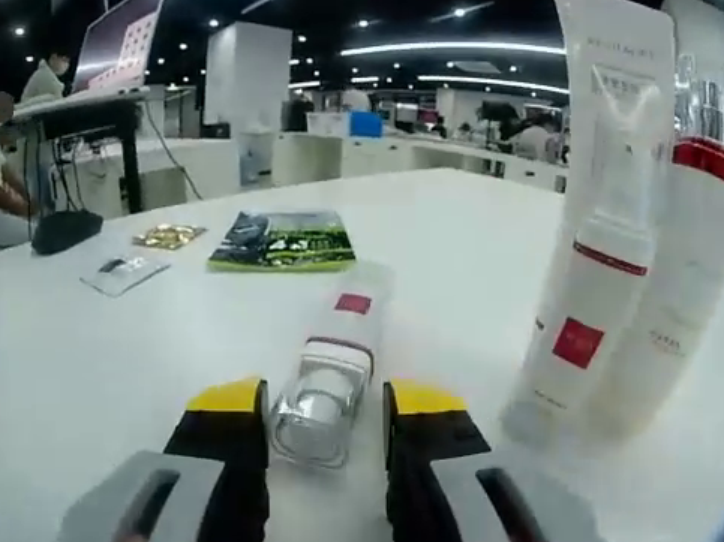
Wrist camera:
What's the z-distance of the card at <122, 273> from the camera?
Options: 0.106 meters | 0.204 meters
0.204 meters
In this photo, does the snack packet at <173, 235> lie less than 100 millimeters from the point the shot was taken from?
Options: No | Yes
No
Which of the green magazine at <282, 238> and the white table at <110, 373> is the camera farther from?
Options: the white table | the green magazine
the green magazine
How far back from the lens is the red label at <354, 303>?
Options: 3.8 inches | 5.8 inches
5.8 inches
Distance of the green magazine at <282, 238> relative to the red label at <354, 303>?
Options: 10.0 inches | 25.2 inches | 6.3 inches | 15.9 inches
6.3 inches
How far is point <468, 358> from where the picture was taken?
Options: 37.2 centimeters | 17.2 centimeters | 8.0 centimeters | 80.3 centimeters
17.2 centimeters
